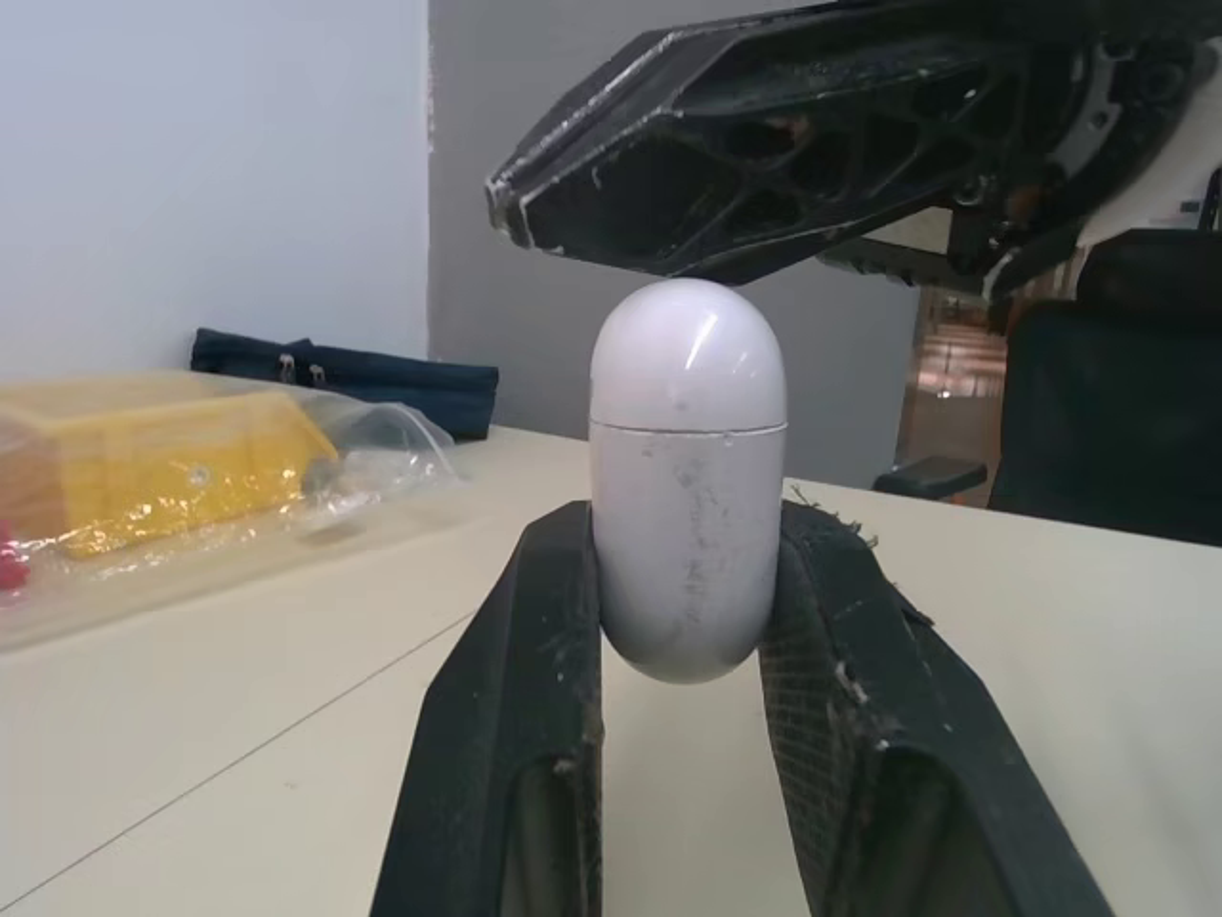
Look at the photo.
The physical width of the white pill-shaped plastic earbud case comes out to 20 mm.
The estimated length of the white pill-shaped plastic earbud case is 43 mm.
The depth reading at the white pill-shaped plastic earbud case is 74 mm.
